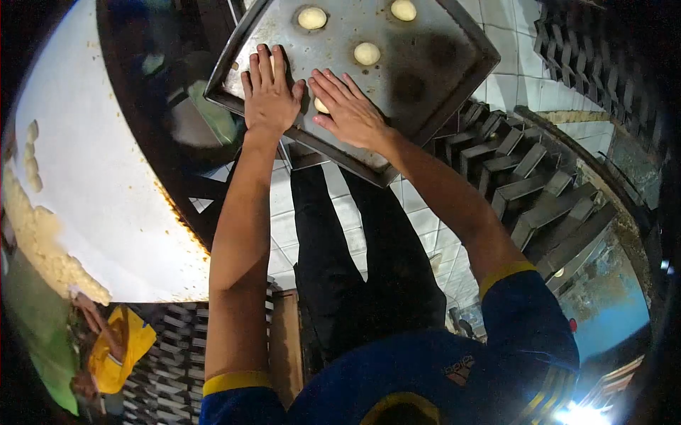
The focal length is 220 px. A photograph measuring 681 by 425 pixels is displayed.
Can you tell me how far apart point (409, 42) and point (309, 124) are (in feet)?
0.933

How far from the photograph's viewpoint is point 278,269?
164.6 cm

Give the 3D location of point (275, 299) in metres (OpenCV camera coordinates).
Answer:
(-0.549, 0.714, 1.743)

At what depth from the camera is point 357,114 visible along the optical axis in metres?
0.388

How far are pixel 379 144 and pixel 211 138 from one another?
42.8cm

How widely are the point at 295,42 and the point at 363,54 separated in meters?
0.133

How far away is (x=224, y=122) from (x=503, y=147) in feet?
2.961

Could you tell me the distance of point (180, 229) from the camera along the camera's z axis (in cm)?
28.7

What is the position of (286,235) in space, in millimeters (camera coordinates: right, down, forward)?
(-360, 131, 1452)

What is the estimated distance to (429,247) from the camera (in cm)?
174.8

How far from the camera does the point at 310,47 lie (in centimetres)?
33.2

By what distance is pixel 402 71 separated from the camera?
378 millimetres

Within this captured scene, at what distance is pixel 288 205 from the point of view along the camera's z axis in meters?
1.288

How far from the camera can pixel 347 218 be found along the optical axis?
1.446m

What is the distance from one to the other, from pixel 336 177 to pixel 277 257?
0.737 meters

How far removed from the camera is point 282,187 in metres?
1.202

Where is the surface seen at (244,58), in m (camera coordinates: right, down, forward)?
(-0.185, -0.306, 0.318)
